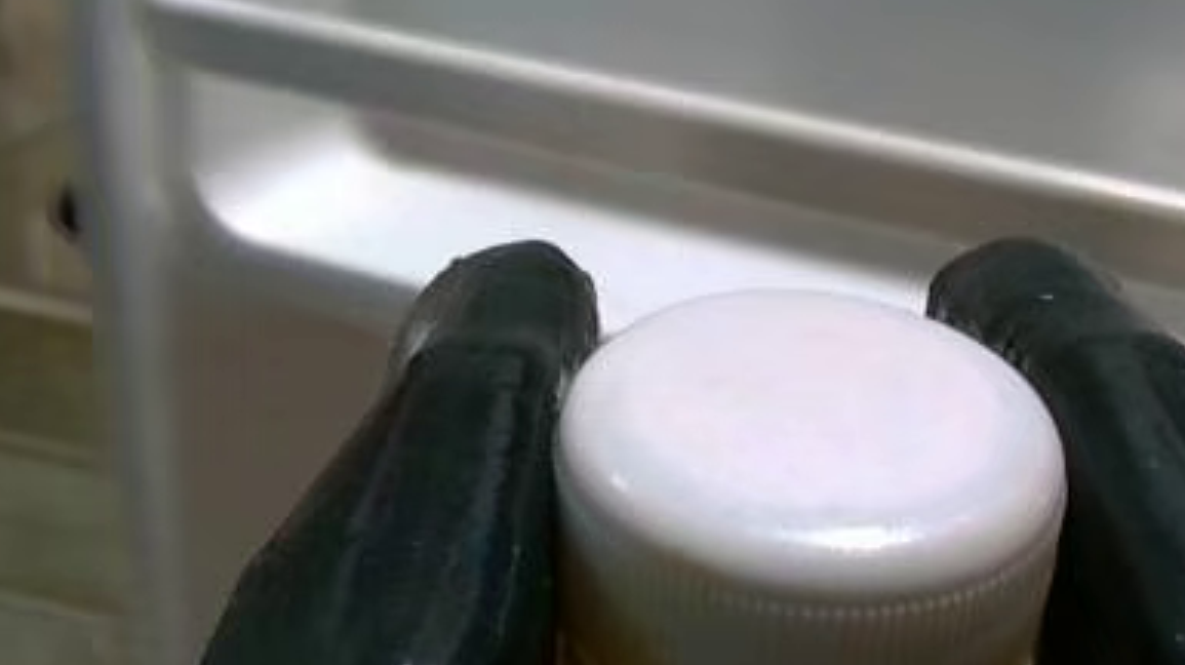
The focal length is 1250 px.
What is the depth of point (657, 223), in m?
0.207
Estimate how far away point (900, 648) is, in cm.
6.1
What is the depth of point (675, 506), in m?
0.064
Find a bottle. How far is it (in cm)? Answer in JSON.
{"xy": [817, 484], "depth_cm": 6.5}
